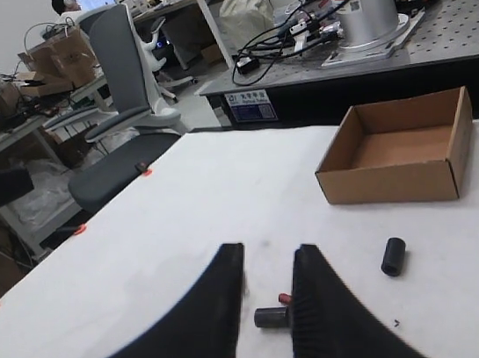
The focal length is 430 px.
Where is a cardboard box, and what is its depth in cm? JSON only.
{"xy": [396, 151], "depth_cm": 55.8}
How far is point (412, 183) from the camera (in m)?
0.46
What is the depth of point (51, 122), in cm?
202.5
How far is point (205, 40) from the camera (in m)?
4.97
